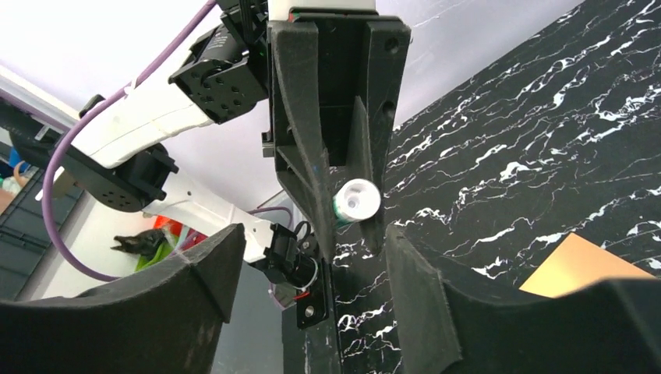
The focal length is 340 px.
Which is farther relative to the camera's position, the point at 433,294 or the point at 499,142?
the point at 499,142

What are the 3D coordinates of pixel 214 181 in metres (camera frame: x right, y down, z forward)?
(-0.303, -0.024, 0.881)

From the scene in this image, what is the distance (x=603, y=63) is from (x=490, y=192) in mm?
259

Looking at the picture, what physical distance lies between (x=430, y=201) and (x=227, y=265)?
0.503 metres

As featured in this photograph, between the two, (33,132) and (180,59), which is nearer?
(180,59)

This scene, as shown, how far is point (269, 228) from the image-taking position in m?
0.581

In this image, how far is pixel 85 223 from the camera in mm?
2230

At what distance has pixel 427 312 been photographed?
3.38 inches

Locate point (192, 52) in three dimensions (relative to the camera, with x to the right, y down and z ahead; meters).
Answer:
(-0.127, -0.127, 0.309)

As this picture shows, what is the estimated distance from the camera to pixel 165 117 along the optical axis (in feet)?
1.073

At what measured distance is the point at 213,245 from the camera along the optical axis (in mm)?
111

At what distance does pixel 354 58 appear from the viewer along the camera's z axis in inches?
7.30

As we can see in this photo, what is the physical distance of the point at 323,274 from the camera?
644mm

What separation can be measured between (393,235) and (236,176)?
796mm

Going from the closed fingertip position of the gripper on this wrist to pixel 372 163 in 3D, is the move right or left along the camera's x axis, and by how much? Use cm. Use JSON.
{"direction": "right", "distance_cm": 3.1}

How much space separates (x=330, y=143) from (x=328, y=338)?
0.446 m

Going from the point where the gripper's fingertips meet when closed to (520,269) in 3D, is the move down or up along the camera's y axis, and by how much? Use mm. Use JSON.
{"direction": "down", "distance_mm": 83}

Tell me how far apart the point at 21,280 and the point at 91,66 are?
183.5cm

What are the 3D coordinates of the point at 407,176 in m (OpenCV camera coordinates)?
(0.146, -0.027, 0.649)

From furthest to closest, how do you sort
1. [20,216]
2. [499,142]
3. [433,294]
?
[20,216] > [499,142] > [433,294]

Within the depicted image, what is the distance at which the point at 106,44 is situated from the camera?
2.051 ft

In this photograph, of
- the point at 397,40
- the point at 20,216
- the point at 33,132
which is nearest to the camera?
the point at 397,40

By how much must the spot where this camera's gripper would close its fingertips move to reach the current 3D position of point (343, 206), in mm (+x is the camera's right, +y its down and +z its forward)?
(14, -10, 13)

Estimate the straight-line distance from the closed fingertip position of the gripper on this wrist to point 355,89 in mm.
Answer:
92

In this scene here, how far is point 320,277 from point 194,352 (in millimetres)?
565

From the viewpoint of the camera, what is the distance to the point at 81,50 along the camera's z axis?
630mm

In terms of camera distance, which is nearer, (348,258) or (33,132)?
(348,258)
